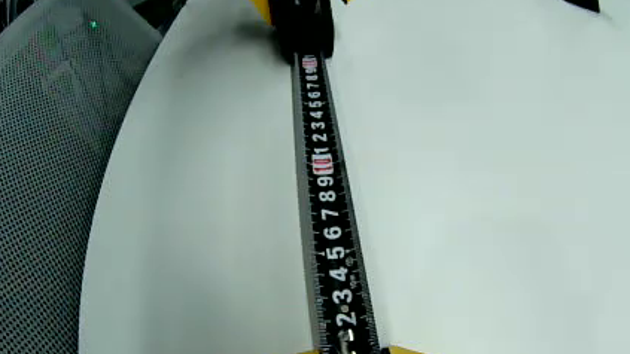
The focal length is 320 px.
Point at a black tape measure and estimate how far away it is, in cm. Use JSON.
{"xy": [347, 341], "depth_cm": 11.6}
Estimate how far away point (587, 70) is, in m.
0.215
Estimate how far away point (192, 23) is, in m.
0.323
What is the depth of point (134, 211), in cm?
16.5
